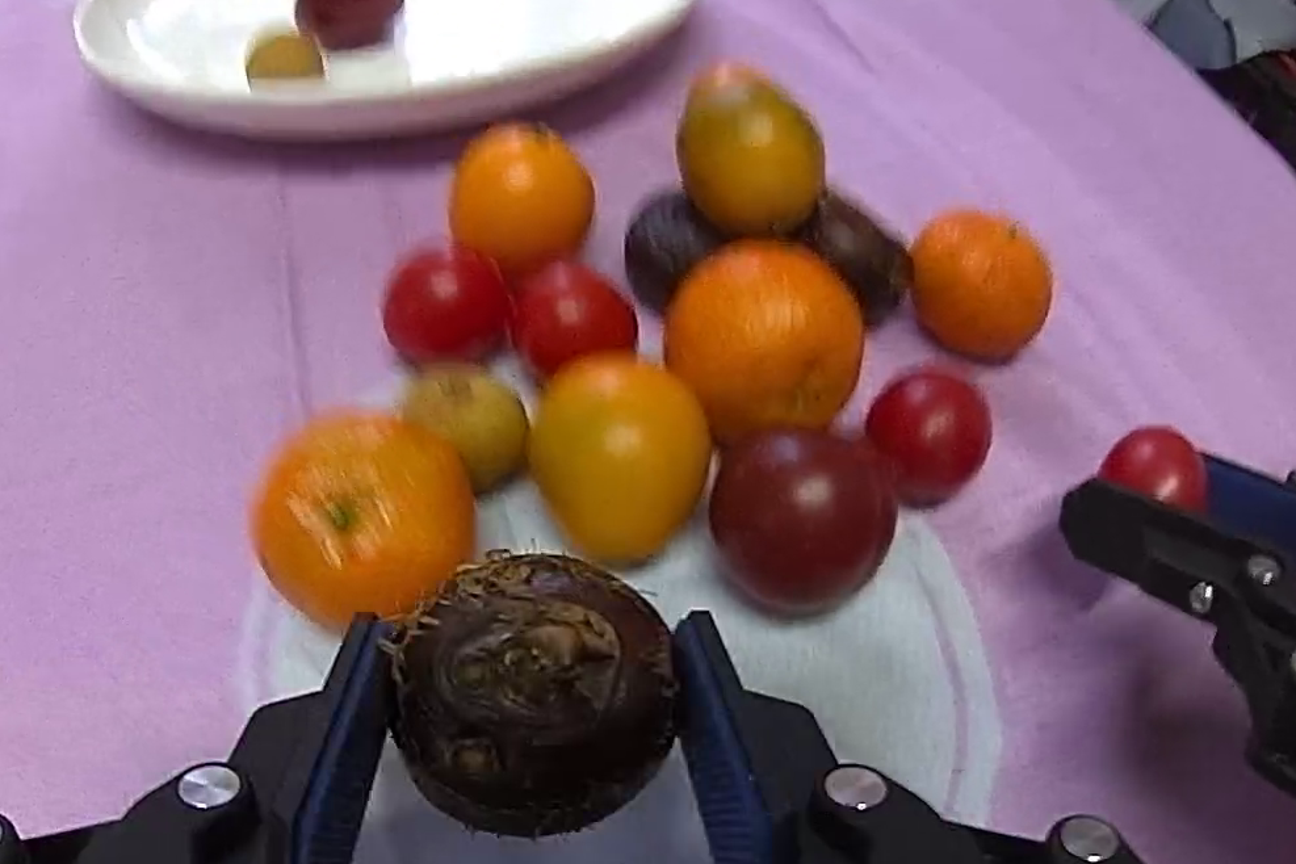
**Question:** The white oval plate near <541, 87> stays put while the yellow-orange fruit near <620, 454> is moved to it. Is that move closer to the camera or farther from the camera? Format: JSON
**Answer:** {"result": "farther"}

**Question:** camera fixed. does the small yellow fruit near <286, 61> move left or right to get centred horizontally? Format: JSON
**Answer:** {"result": "right"}

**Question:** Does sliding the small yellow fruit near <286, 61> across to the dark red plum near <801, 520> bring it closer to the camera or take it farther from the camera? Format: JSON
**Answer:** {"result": "closer"}

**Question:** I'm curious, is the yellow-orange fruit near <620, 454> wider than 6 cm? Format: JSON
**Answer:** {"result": false}

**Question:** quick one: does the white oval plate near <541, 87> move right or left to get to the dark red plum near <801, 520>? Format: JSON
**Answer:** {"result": "right"}

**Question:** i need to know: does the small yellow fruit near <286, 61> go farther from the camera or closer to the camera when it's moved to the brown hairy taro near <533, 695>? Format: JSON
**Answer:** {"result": "closer"}

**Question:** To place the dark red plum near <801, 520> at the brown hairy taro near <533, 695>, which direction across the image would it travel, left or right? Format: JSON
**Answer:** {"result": "left"}

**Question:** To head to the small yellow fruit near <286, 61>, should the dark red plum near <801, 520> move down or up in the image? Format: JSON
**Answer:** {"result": "up"}

